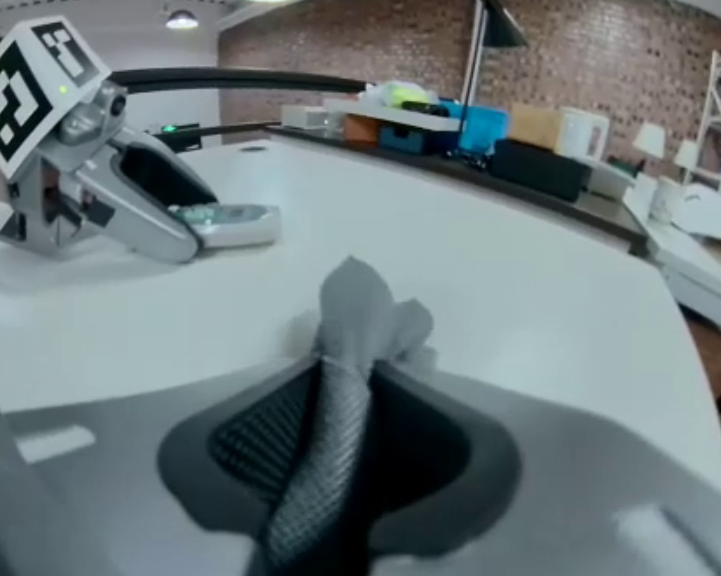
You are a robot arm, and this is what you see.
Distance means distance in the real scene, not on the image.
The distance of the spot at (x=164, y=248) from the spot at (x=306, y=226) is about 123 millimetres.
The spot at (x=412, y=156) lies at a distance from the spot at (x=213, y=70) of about 752 millimetres.
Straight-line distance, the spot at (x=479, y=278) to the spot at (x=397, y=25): 3349 millimetres.
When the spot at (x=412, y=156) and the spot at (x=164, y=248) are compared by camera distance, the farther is the spot at (x=412, y=156).
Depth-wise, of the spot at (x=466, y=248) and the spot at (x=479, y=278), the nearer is the spot at (x=479, y=278).
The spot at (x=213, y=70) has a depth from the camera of 619 millimetres.
